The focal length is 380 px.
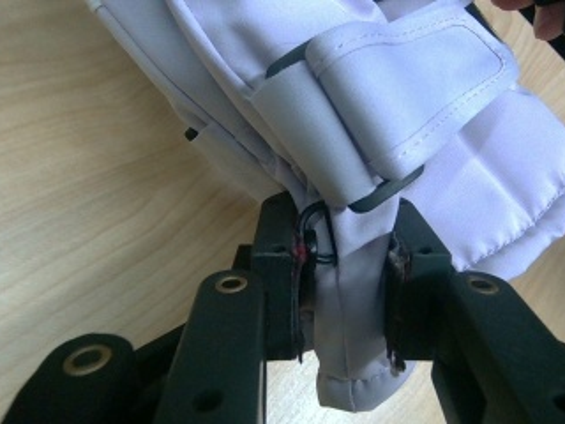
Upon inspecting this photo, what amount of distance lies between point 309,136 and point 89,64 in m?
0.167

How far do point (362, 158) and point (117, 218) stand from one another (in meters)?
0.129

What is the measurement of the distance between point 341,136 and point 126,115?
0.148m

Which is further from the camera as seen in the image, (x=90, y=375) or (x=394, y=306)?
(x=394, y=306)

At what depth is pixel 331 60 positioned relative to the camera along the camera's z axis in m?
0.073

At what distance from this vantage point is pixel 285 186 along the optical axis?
0.097 metres

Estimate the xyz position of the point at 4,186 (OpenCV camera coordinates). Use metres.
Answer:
(-0.114, -0.011, 0.161)

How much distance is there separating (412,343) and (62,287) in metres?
0.135

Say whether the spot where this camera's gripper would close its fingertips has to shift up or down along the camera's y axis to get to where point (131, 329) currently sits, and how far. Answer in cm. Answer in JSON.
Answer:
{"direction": "down", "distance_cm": 3.9}

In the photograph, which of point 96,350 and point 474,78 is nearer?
point 96,350

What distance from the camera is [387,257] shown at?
8.5 centimetres

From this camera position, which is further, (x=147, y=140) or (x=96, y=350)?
(x=147, y=140)

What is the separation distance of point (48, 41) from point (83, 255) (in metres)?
0.112

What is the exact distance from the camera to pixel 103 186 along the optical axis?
17.3cm

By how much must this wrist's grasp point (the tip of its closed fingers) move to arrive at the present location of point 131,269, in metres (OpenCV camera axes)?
(-0.078, 0.017, 0.050)

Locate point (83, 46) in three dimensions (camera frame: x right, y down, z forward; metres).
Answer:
(-0.100, -0.084, 0.197)

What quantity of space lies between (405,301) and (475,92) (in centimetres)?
4.9

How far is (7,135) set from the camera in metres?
0.169

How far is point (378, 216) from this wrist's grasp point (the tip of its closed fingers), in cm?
3.1

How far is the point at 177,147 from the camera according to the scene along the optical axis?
191mm

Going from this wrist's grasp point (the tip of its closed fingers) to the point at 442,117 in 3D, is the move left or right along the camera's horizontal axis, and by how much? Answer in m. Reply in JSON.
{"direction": "right", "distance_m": 0.019}

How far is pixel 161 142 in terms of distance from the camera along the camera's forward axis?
0.190m

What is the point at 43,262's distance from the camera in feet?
0.506

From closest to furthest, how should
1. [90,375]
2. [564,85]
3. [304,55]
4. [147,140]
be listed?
[90,375] < [304,55] < [147,140] < [564,85]

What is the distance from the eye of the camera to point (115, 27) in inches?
3.63

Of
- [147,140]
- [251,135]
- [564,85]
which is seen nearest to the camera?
[251,135]

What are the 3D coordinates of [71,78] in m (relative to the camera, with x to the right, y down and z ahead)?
(-0.102, -0.064, 0.188)
